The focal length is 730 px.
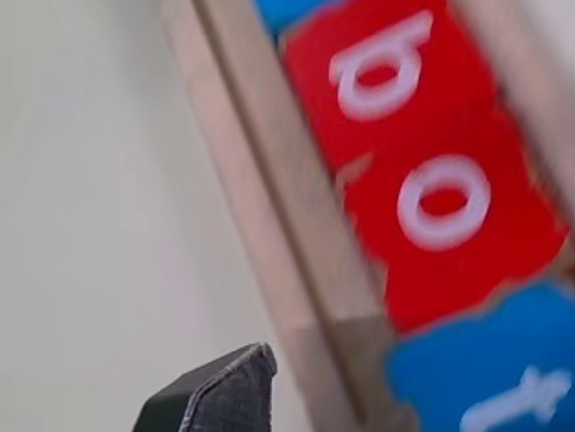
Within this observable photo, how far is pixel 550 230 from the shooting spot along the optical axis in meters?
0.11

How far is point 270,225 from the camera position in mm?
122

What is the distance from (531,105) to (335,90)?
3.3 centimetres

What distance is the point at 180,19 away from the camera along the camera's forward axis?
0.14 metres

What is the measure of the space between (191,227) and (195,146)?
0.02 meters

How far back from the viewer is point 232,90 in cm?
13.3

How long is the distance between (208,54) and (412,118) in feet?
0.13

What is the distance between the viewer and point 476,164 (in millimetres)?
114

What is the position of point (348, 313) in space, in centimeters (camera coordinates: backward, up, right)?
(-11.3, -1.5, 1.0)

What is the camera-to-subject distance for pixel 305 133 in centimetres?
12.6

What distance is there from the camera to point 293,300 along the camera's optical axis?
11.7 cm

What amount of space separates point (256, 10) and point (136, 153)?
3.5cm

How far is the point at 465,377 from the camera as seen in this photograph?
9.9 centimetres

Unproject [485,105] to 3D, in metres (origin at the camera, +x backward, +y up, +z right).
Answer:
(-0.118, 0.018, 0.032)

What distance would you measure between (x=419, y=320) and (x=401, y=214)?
0.02m

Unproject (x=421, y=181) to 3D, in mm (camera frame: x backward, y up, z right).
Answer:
(-115, 5, 21)

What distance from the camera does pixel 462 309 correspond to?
104 millimetres

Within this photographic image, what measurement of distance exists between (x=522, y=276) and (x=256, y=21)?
67 millimetres
